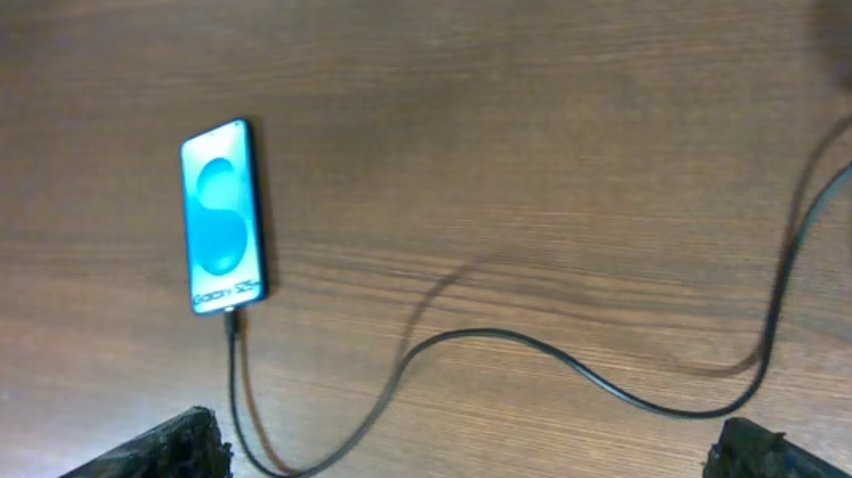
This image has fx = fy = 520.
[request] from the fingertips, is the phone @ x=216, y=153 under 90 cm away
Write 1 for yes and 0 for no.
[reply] 1
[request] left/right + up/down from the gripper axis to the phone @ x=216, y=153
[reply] 22.2 cm to the left, 3.7 cm down
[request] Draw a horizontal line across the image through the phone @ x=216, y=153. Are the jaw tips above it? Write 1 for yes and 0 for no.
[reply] 0
